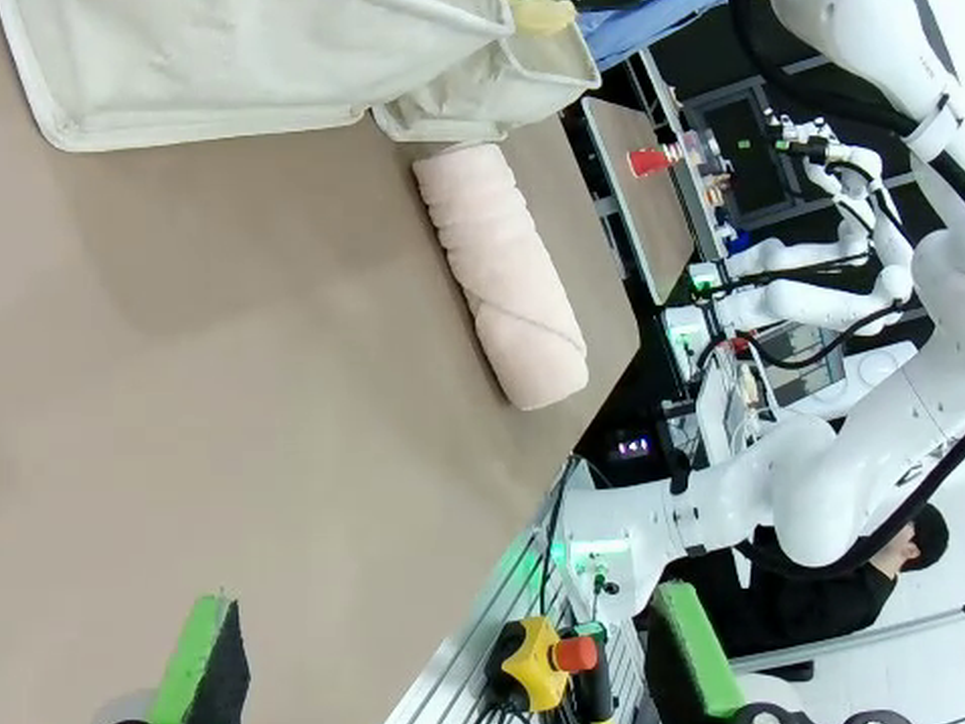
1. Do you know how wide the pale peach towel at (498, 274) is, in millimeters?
about 73 millimeters
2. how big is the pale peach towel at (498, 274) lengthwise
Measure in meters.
about 0.21 meters
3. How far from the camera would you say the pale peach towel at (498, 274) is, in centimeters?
about 55 centimeters
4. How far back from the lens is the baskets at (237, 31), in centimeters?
about 25 centimeters
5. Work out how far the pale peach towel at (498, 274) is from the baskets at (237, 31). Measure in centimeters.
about 32 centimeters
